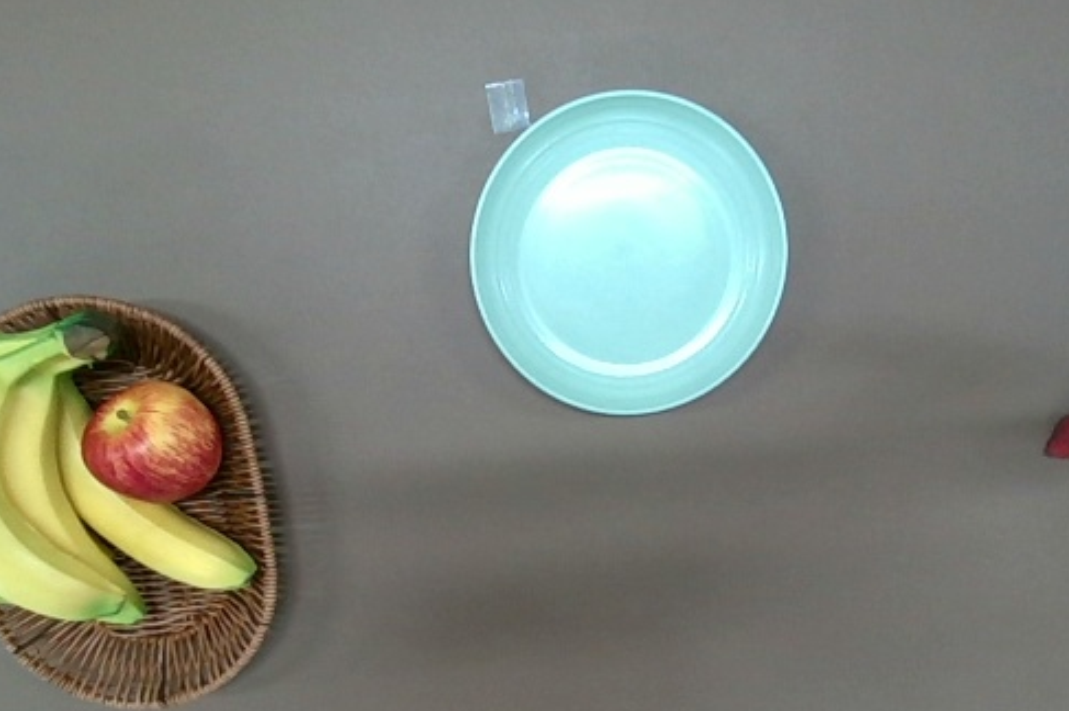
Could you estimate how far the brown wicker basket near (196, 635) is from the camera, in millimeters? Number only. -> 592
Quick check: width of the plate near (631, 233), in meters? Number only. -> 0.199
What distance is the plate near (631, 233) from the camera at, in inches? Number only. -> 21.4
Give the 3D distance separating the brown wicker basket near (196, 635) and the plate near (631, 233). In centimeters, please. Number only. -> 40.4
